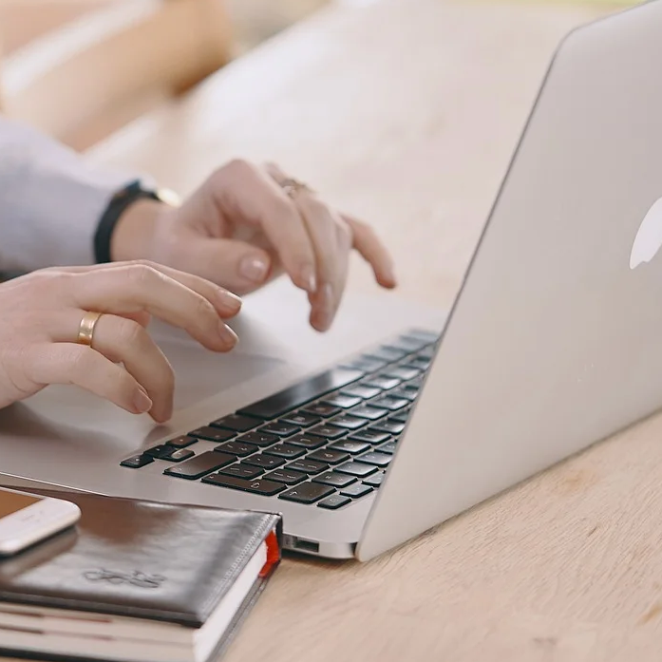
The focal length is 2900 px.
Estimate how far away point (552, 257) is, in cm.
104.7
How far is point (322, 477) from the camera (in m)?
1.109
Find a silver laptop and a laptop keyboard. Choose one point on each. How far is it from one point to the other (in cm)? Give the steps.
Silver laptop: pixel (529, 307), depth ≈ 105.0 cm
Laptop keyboard: pixel (308, 432), depth ≈ 115.7 cm
Offset across the image ≈ 8.9 cm
Depth offset = 115.7 - 105.0 = 10.7 cm
Straight-line distance = sqrt(offset across the image^2 + depth offset^2) = sqrt(8.9^2 + 10.7^2) = 13.9 cm
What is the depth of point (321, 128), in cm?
161.0
